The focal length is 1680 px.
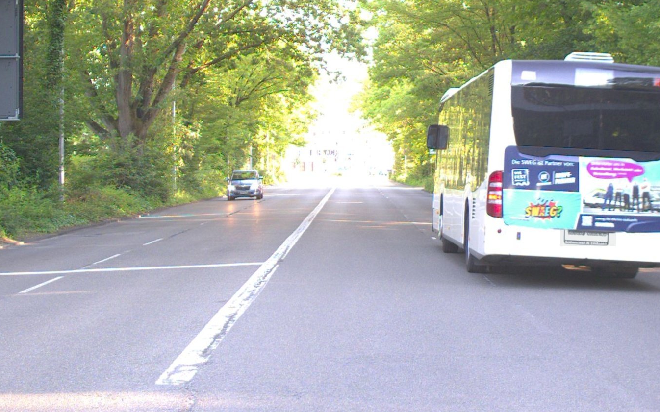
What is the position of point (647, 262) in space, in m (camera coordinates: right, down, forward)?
(3.87, 0.69, 20.42)

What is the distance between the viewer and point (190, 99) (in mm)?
72514

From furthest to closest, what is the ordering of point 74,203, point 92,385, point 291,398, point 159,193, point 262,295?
point 159,193, point 74,203, point 262,295, point 92,385, point 291,398

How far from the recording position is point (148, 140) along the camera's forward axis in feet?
220

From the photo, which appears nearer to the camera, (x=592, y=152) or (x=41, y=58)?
(x=592, y=152)

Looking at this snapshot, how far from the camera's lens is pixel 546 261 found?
819 inches

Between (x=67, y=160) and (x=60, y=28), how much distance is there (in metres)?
8.48

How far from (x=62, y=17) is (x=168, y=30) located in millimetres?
14712

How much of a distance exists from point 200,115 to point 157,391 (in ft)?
219

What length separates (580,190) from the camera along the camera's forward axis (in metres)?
20.4

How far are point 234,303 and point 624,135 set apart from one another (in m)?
5.50

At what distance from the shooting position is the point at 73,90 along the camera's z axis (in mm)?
49552

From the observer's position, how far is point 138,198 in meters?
57.6

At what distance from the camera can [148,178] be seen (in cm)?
6476

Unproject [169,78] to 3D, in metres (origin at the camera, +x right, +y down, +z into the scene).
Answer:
(-6.53, -5.17, 68.24)

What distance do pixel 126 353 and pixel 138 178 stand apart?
51.0 meters

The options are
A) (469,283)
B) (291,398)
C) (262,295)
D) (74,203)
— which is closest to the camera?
(291,398)

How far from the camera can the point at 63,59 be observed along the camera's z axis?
49471 millimetres

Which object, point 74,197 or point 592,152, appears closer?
point 592,152

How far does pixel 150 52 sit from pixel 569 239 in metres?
48.5

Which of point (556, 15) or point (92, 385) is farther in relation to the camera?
point (556, 15)

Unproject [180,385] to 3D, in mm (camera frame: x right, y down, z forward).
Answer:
(-1022, 1222, 11529)

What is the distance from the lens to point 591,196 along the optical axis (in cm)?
2041
